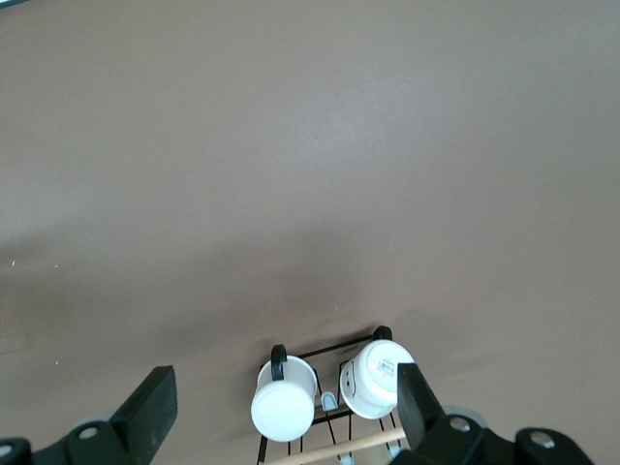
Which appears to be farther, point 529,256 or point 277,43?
point 529,256

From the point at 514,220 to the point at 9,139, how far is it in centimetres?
78.9

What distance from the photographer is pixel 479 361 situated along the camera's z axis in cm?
62.9

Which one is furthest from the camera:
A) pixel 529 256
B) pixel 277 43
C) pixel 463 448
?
pixel 529 256

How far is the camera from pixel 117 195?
1.891ft

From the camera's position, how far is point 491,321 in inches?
24.33

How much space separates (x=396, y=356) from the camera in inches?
19.63

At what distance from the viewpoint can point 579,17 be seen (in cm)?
54.4

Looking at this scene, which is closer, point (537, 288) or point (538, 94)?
point (538, 94)

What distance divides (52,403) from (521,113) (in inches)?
35.22

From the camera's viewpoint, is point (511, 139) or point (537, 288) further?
point (537, 288)

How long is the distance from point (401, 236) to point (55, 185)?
1.781 ft

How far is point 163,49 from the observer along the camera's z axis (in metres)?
0.543

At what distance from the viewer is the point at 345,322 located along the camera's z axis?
615mm

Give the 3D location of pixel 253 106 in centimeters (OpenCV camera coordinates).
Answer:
(-8.8, -19.1, 55.8)

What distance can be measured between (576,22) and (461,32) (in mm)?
169

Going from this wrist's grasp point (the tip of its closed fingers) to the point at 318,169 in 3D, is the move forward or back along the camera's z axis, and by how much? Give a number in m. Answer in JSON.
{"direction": "forward", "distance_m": 0.411}

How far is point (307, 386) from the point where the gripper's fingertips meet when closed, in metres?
0.380

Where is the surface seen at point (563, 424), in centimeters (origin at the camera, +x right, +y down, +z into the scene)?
(44.0, 33.4, 65.1)

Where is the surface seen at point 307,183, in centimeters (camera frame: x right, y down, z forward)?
(-0.7, -7.8, 57.8)

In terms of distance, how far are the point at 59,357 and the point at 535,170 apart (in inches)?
32.54

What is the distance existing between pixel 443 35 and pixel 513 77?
0.409 ft

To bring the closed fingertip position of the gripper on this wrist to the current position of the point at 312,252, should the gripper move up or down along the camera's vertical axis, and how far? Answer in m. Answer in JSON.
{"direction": "up", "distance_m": 0.031}

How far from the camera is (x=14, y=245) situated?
1.923 feet

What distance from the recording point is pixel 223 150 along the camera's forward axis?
568 millimetres

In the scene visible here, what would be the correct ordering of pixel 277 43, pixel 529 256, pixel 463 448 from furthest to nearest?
pixel 529 256 → pixel 277 43 → pixel 463 448

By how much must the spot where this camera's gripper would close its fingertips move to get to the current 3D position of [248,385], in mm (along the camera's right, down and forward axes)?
(-97, 195, 466)
